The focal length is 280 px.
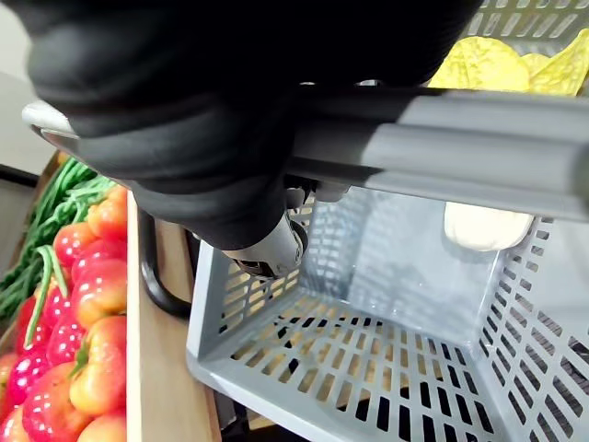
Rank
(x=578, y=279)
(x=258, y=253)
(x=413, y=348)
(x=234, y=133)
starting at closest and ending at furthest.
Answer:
(x=234, y=133) → (x=258, y=253) → (x=578, y=279) → (x=413, y=348)

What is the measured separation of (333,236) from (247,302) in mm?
148

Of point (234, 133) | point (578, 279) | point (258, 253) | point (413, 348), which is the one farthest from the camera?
point (413, 348)

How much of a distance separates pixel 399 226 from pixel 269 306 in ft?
0.60

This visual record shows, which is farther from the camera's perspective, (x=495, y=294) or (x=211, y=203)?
(x=495, y=294)

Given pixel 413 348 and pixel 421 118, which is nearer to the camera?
pixel 421 118

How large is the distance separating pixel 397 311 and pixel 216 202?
0.33 meters

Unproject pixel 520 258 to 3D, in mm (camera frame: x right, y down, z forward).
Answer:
(219, 26, 259)

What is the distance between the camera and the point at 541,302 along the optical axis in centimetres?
22.5

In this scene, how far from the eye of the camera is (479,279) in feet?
1.00

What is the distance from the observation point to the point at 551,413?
0.19 metres

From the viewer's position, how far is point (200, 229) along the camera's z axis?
70mm

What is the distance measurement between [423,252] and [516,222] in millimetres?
100

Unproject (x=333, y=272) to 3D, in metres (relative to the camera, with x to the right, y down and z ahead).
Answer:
(0.062, 0.055, 0.369)

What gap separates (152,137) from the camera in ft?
0.16

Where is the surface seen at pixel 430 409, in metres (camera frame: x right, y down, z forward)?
(0.118, 0.146, 0.226)

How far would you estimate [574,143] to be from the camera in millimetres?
47

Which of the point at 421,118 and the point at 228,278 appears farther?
the point at 228,278

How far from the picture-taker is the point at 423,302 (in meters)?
0.33

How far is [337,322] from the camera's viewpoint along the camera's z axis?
1.035 ft

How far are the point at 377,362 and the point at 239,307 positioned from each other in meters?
0.14

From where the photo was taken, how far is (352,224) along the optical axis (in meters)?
0.36
